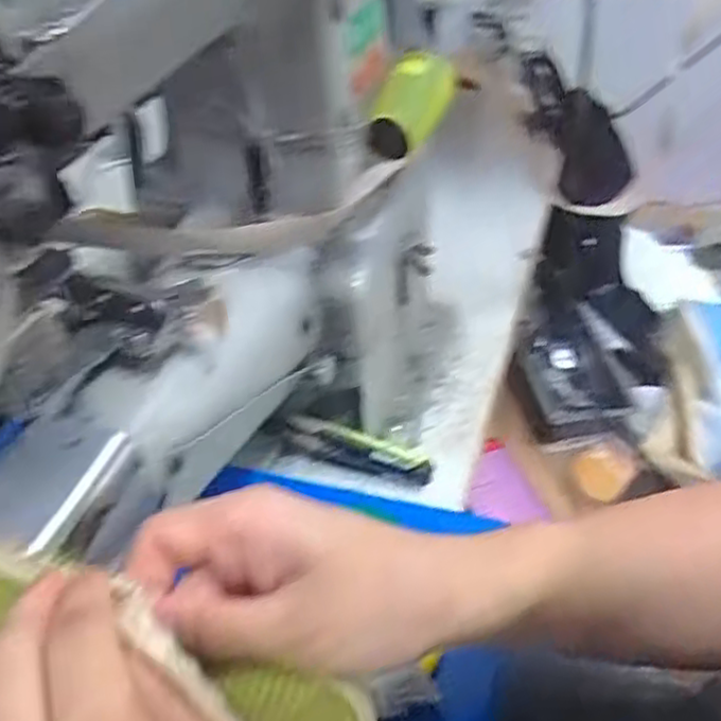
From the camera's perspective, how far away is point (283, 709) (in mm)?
265

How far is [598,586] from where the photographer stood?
0.322 m

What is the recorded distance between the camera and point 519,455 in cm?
85.3

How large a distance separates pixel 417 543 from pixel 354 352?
0.659 feet

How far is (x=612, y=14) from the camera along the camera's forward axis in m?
0.858

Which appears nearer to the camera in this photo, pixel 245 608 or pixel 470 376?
pixel 245 608

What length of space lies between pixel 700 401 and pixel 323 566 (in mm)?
741

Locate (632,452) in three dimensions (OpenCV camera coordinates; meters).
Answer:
(0.298, 0.100, 0.835)

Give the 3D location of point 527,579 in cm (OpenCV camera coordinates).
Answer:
(6.6, 8.7, 30.2)

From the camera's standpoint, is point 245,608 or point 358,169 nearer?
point 245,608

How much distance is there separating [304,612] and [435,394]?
13.63 inches

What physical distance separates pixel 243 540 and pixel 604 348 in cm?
75.1

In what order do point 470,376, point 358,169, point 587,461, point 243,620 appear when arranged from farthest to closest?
point 587,461 → point 470,376 → point 358,169 → point 243,620

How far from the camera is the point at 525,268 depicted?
2.397 feet

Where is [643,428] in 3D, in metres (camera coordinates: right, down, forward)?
(0.315, 0.076, 0.850)

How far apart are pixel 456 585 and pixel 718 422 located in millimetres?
693

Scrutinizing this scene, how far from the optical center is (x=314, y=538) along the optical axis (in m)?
0.274

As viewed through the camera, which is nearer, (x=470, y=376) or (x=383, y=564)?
(x=383, y=564)

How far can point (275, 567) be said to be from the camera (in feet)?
0.893

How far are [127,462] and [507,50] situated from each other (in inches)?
45.10

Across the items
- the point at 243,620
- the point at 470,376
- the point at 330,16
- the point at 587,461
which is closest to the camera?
the point at 243,620

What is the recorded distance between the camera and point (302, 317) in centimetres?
45.5

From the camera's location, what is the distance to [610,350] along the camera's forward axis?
3.068ft
